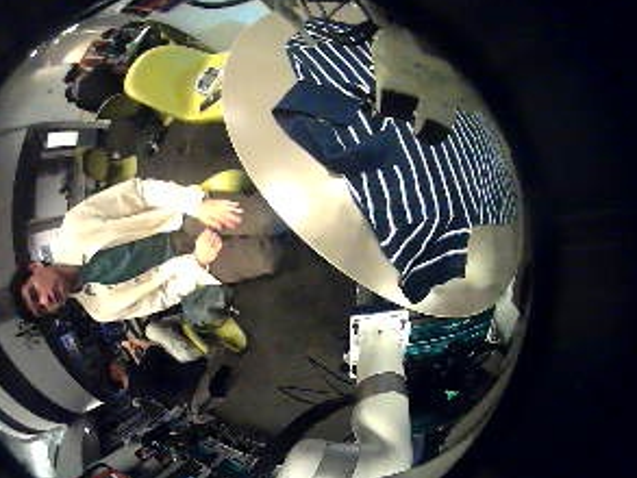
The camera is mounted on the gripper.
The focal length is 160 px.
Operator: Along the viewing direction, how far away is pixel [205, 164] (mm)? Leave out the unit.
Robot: 1119
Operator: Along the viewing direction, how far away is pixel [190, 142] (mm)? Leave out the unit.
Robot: 1108
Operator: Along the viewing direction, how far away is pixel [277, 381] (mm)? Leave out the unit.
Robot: 1242
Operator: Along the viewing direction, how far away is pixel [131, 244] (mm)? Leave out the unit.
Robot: 308
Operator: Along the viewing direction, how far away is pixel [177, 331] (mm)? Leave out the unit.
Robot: 707
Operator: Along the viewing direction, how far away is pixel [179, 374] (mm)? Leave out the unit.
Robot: 542
